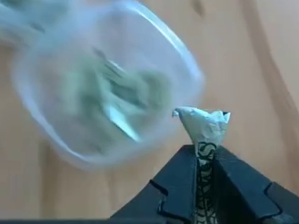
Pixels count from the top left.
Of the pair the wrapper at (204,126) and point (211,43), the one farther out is point (211,43).
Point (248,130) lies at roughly two hundred two millimetres from the camera.
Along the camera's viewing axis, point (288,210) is fifty-nine millimetres out.
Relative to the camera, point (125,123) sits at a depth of one hundred fifty-six millimetres.
